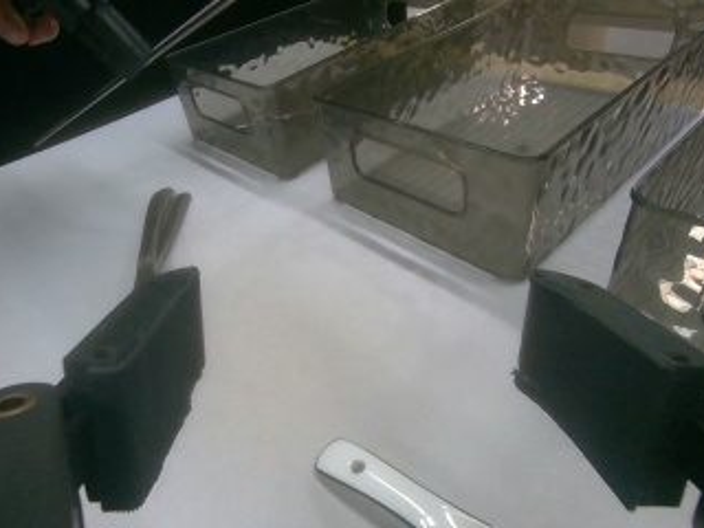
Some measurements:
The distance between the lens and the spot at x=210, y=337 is 25.8 cm.
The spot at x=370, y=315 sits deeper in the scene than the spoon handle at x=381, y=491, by 8.1 cm.
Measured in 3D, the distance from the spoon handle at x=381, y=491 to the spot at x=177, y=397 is 12.4 cm.
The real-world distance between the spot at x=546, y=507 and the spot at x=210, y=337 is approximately 17.5 cm.
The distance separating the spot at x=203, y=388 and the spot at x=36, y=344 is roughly 11.8 cm.
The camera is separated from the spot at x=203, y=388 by 23.3 cm.
